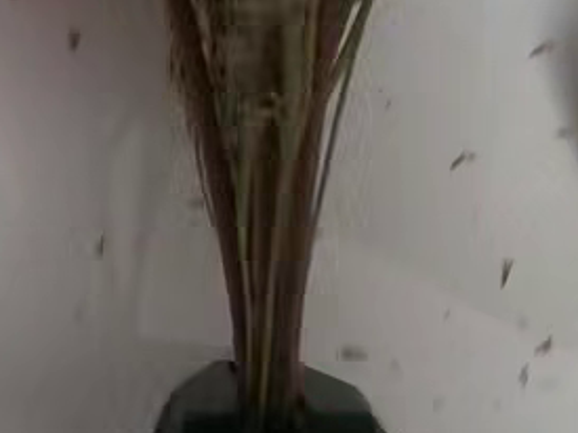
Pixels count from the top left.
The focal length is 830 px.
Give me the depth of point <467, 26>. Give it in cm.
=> Roughly 13.4 cm from the viewpoint.
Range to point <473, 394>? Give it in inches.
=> It's roughly 4.6 in from the lens.
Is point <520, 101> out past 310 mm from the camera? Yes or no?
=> No
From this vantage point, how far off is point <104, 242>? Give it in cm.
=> Point <104, 242> sits about 10.8 cm away.
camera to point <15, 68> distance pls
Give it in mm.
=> Estimated at 110 mm.
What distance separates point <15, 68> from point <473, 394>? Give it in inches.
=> I get 3.0 in.
